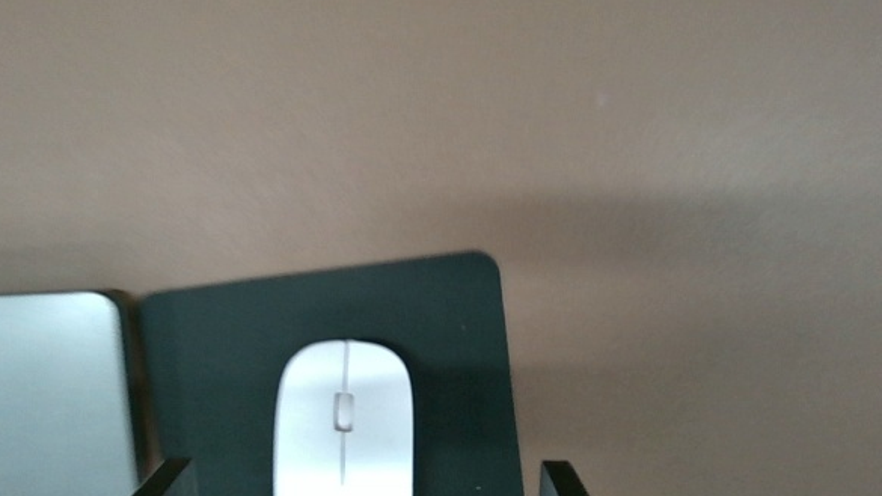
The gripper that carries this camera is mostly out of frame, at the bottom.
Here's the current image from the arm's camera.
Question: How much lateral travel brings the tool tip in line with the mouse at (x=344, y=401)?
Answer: 1.5cm to the left

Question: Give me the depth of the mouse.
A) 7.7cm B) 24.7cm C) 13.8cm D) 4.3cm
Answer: B) 24.7cm

